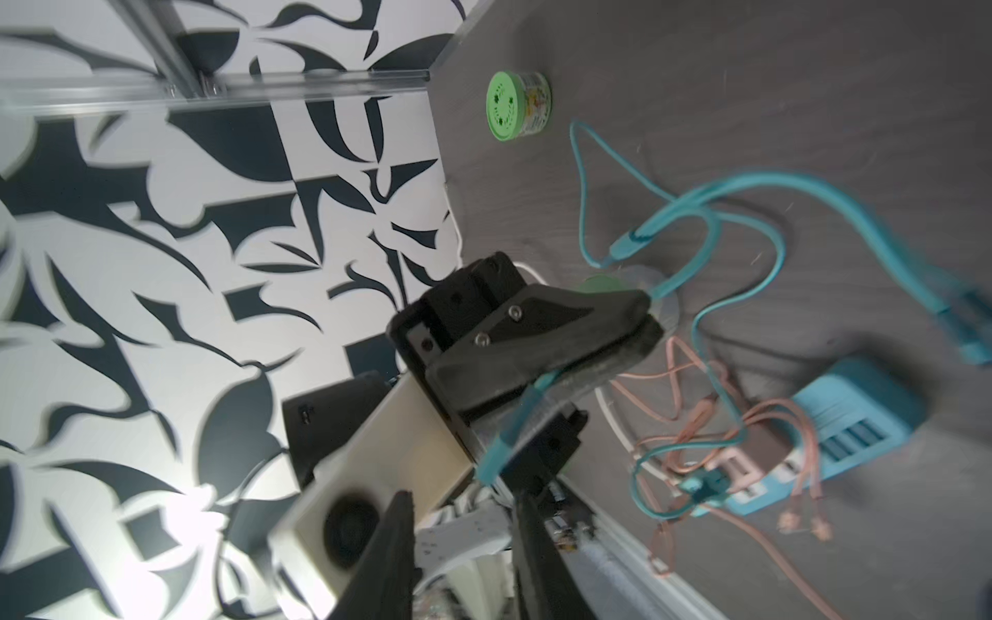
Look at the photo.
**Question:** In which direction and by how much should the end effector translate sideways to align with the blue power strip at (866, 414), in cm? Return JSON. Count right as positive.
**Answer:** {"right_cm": 24.3}

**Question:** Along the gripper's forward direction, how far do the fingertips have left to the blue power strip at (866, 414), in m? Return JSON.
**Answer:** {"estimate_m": 0.108}

